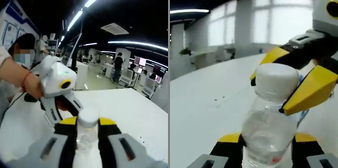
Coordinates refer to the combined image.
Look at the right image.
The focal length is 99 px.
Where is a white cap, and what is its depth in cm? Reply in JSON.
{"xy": [276, 80], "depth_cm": 6.5}
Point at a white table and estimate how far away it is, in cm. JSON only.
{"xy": [184, 116], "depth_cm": 24.1}
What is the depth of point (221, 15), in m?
2.621
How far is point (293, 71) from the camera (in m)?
0.071
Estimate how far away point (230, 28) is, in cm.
273.8
